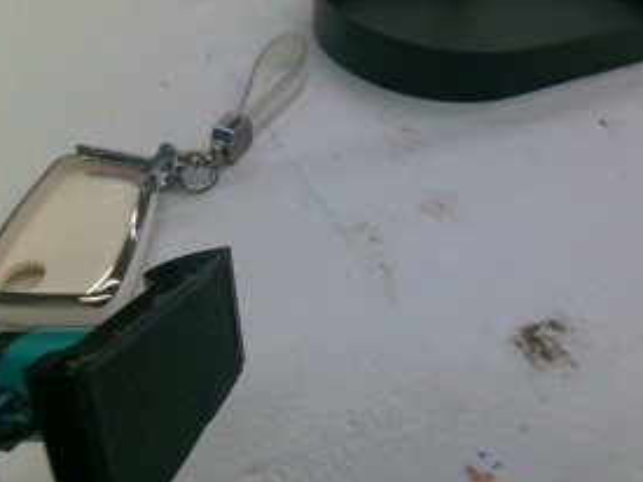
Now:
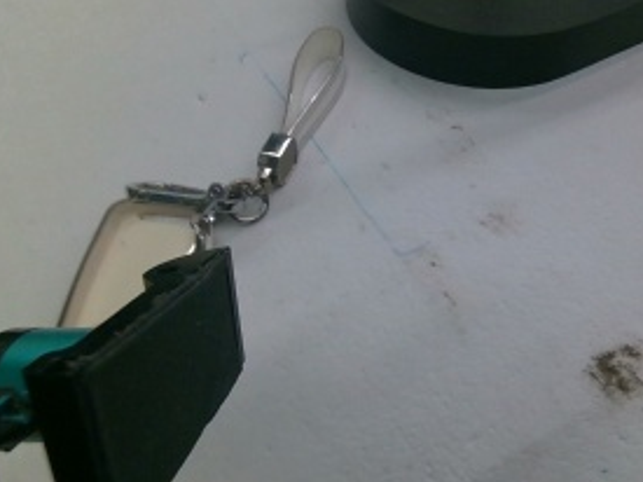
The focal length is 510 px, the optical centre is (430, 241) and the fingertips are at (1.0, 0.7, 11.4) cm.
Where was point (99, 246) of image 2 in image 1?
[37, 196]
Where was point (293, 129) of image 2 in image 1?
[250, 112]
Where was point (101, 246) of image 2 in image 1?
[40, 196]
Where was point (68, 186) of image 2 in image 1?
[16, 145]
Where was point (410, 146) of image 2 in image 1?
[361, 141]
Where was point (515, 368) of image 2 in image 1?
[443, 333]
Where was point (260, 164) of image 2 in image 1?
[213, 138]
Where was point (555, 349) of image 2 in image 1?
[483, 319]
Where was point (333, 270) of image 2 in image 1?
[274, 237]
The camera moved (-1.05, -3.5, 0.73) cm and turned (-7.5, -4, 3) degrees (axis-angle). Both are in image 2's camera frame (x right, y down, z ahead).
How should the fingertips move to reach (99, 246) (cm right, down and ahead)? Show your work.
Match in image 1: (37, 196)
Lens distortion: small
Without the rotation = (37, 196) rotated by (7.5, 4, -3) degrees = (81, 151)
Shift in y = 151 − 246 = -95 px
Pixels from centre = 151 − 241 = -90 px
Depth = (focal length × move down − pixels from centre × move ahead) ÷ shift = (510 × (-3.5) − (-90) × 0.73) ÷ (-95) = (-1785 − (-65.7)) ÷ (-95) = -1719.3 ÷ (-95) = 18.1 cm
Right of the camera = (x − centre x) × depth ÷ focal length = (99 − 430) × 18.1 ÷ 510 = -11.7 cm
Down from the camera = (y − centre y) × depth ÷ focal length = (246 − 241) × 18.1 ÷ 510 = 0.2 cm
From the fingertips = (right, down, depth) − fingertips = (-11.7, 0.2, 18.1) − (1.0, 0.7, 11.4) = (-12.7, -0.5, 6.7) cm
If I closed now, would that point be between the fingertips? no
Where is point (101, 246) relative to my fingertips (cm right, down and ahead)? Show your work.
Match in image 1: (40, 196)
Lens distortion: small
Without the rotation = (40, 196) rotated by (7.5, 4, -3) degrees = (84, 151)
Shift in y = 151 − 246 = -95 px
Pixels from centre = 151 − 241 = -90 px
Depth = (focal length × move down − pixels from centre × move ahead) ÷ shift = (510 × (-3.5) − (-90) × 0.73) ÷ (-95) = (-1785 − (-65.7)) ÷ (-95) = -1719.3 ÷ (-95) = 18.1 cm
Right of the camera = (x − centre x) × depth ÷ focal length = (101 − 430) × 18.1 ÷ 510 = -11.7 cm
Down from the camera = (y − centre y) × depth ÷ focal length = (246 − 241) × 18.1 ÷ 510 = 0.2 cm
From the fingertips = (right, down, depth) − fingertips = (-11.7, 0.2, 18.1) − (1.0, 0.7, 11.4) = (-12.7, -0.5, 6.7) cm
If I closed now, would that point be between the fingertips? no
